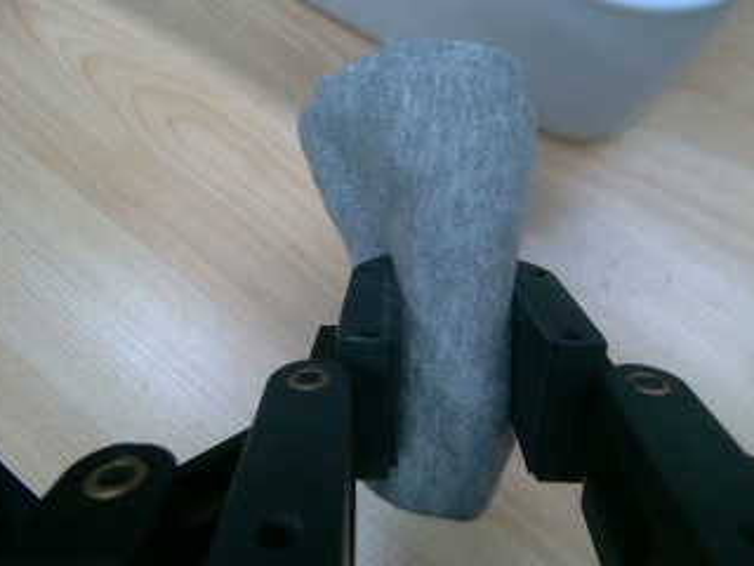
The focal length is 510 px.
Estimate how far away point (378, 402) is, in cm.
7.5
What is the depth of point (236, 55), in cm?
21.2
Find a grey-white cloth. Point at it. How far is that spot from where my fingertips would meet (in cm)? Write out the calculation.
Where the fingertips would meet: at (447, 312), depth ≈ 11.2 cm
Grey-white cloth: at (415, 121), depth ≈ 8.5 cm
Forward = object depth - fingertip depth = 8.5 - 11.2 = -2.7 cm
Right of the fingertips ≈ -0.7 cm
Down from the fingertips ≈ -3.3 cm
Distance = √(forward² + right² + down²) = √((-2.7)² + (-0.7)² + (-3.3)²) = 4.3 cm
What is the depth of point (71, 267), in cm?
19.8
